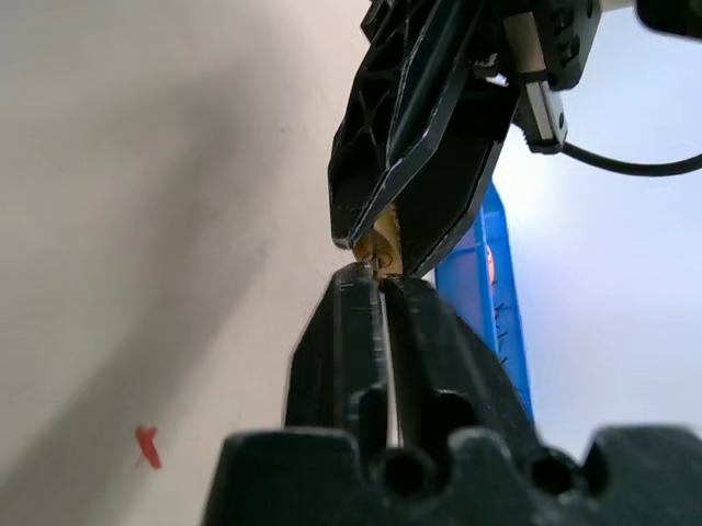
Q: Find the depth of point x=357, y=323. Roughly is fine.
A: ~7 cm
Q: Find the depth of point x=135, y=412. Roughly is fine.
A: ~13 cm
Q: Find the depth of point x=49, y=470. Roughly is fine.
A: ~11 cm
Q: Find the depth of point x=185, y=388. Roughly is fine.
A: ~15 cm
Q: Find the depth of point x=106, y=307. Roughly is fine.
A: ~13 cm
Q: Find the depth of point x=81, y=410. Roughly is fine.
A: ~12 cm
